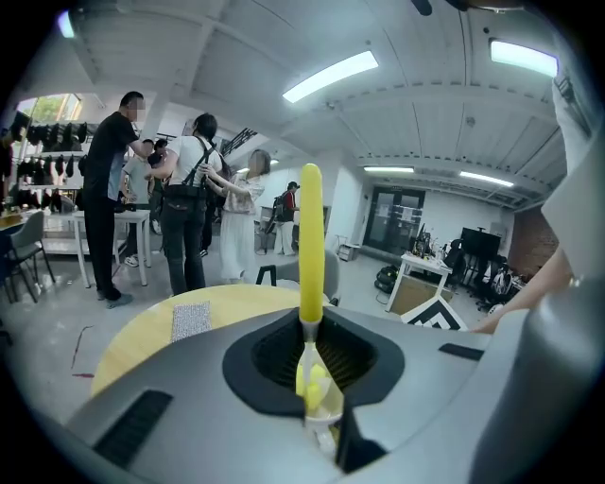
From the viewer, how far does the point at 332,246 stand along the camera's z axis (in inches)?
143.50

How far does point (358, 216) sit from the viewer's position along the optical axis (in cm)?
450.0

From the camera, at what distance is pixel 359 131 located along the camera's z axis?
7.852ft

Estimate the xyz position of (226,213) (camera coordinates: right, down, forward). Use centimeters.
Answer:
(-75.5, -25.2, 127.2)

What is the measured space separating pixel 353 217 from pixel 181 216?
4.058 metres

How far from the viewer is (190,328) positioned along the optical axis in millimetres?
220

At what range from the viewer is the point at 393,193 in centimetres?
431.0

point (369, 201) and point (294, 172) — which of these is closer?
point (294, 172)

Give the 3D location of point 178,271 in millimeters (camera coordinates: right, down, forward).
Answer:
(-1040, 269, 937)

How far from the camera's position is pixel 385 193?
4490 mm

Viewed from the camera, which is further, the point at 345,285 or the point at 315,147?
the point at 315,147

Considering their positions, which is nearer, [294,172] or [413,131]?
[413,131]

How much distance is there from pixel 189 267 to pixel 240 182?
0.923m

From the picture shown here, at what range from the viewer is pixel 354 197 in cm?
396.3

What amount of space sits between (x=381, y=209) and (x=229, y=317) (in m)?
5.323

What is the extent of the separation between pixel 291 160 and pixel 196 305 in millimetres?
4768

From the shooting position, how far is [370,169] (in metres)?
3.094
